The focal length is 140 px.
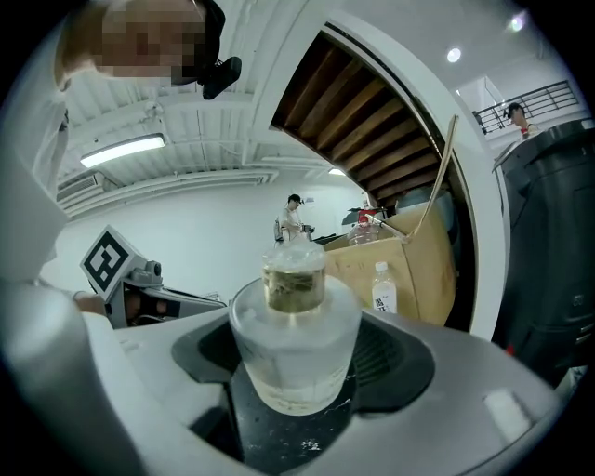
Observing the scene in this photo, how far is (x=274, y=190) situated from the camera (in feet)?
9.482

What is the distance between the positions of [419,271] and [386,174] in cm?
213.9

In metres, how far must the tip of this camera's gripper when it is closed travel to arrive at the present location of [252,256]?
2.608

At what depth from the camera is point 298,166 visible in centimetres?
260.4

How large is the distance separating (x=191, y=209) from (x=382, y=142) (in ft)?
10.340

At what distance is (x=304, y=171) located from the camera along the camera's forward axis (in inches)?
127.02

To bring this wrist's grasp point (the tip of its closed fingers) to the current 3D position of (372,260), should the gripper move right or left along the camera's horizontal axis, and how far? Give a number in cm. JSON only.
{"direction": "right", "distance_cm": 22.3}

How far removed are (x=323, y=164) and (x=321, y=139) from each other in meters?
1.150

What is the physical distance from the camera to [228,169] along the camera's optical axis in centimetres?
247.6

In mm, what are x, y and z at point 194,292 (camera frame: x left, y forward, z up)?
(1821, 2066, -962)

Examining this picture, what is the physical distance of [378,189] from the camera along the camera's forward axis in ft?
7.085

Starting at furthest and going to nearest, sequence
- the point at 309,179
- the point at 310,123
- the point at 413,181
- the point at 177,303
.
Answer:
the point at 309,179 → the point at 413,181 → the point at 310,123 → the point at 177,303

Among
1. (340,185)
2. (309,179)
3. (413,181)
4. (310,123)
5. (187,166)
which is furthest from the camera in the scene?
(340,185)

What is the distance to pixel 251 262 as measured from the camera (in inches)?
99.81

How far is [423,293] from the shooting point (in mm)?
279

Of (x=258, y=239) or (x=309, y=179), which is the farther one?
(x=309, y=179)

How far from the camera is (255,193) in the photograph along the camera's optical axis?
2.705m

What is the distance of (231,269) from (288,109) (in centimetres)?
260.8

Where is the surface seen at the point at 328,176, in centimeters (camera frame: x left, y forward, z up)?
(-81.9, 353.8, 165.3)

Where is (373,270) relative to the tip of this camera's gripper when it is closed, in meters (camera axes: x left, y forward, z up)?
(-0.232, 0.279, -0.043)

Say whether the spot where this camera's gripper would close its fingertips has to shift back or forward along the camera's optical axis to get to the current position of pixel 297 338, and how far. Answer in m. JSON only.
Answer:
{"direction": "back", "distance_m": 0.052}

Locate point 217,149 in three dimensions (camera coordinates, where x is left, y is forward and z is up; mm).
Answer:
(1303, 1862, 1431)

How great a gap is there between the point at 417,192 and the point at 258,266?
2.574 metres

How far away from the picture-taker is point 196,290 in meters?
2.084

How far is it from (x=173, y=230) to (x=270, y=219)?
1.831 metres

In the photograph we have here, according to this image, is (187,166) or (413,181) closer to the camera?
(413,181)
